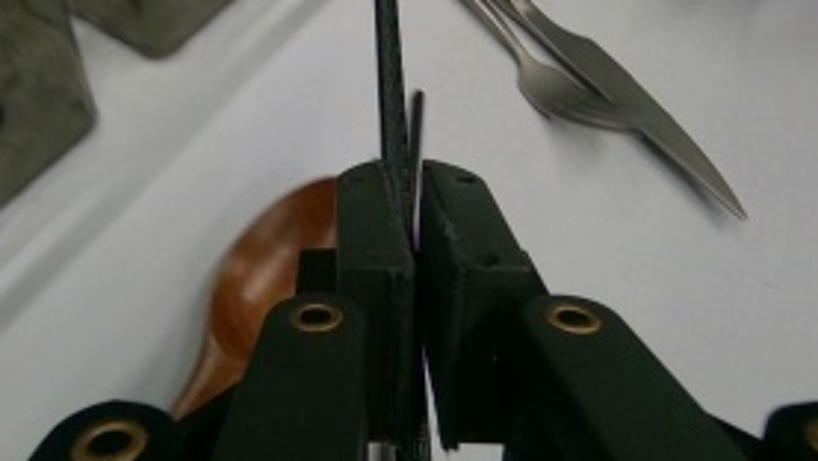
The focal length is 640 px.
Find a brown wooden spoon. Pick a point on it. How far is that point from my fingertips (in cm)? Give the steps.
Where the fingertips would meet: at (403, 217), depth ≈ 11.4 cm
Brown wooden spoon: at (267, 255), depth ≈ 19.3 cm
Ahead = object depth − fingertip depth = 19.3 − 11.4 = 7.9 cm
Right of the fingertips ≈ -3.4 cm
Down from the fingertips ≈ 1.7 cm
Distance = √(ahead² + right² + down²) = √(7.9² + (-3.4)² + 1.7²) = 8.8 cm
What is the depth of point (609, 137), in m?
0.253
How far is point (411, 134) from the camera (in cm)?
24.2
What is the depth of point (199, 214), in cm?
21.6
